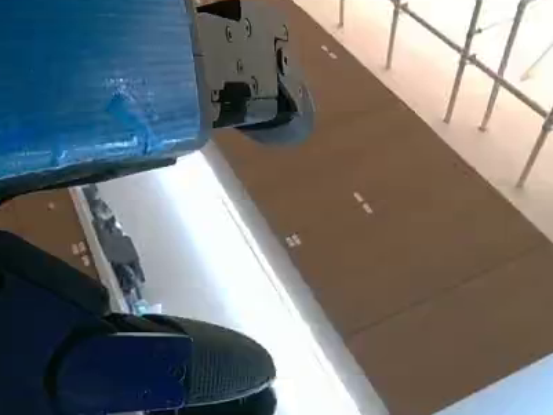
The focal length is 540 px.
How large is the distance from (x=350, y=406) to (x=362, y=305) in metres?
0.35

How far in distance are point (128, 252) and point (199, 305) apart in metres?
0.40

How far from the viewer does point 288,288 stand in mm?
2022

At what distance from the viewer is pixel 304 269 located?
2.04 meters

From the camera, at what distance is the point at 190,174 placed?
247.6 centimetres

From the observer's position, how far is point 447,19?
310.8 centimetres

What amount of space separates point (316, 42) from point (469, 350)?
66.75 inches

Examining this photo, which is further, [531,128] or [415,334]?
[531,128]

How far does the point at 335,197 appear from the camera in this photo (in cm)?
222.0

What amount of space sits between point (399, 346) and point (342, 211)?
0.58 meters

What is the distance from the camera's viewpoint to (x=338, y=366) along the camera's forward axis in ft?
6.03

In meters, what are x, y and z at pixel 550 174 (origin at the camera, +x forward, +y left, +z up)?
(2.653, -1.246, 0.144)

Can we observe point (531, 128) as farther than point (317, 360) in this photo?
Yes

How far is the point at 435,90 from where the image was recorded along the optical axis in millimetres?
3057

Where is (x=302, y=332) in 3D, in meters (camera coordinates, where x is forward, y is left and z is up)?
(1.933, -0.091, -0.450)

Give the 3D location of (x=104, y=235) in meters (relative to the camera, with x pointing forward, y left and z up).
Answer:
(2.224, 0.730, -0.116)

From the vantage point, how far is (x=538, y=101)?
278.5cm

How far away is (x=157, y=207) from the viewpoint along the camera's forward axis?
2375 mm

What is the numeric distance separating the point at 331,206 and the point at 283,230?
21.9 cm

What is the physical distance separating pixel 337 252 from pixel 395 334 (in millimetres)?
373
